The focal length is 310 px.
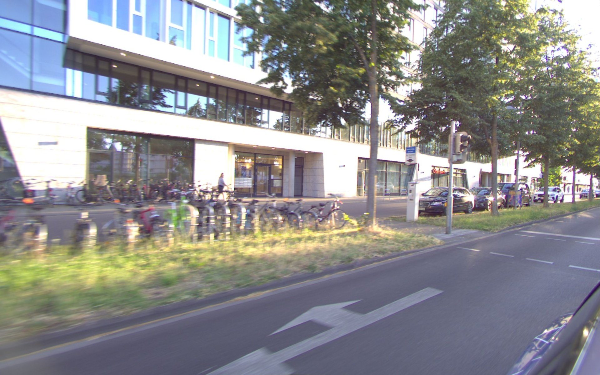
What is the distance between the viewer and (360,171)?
31140 millimetres

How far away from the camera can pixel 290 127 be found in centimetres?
2334

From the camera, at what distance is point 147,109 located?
16.9 meters

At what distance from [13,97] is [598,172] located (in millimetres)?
56410

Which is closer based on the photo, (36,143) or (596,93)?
(36,143)

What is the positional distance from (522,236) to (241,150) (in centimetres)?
1806

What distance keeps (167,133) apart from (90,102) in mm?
3782

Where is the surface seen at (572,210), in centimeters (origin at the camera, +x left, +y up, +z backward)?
(-1696, -158, -1900)

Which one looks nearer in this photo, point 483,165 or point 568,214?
point 568,214

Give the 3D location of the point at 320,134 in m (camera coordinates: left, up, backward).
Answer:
(-2.04, 3.90, -25.35)

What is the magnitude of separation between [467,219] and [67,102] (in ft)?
60.5

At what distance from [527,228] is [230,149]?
16.5 meters

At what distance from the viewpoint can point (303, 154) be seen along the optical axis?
26880mm

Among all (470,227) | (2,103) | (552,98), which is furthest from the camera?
(552,98)

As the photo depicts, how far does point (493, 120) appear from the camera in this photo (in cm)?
1552

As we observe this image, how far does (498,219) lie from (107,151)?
1831 cm

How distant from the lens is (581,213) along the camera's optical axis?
1809cm

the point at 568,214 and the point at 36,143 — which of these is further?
the point at 568,214

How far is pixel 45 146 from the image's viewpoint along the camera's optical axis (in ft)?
46.2

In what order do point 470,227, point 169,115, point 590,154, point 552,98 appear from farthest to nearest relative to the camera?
point 590,154
point 552,98
point 169,115
point 470,227

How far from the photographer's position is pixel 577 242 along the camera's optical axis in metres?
8.48

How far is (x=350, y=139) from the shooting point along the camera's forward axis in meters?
27.7

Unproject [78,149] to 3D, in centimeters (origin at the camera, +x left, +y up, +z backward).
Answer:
(1042, 157, -1488)
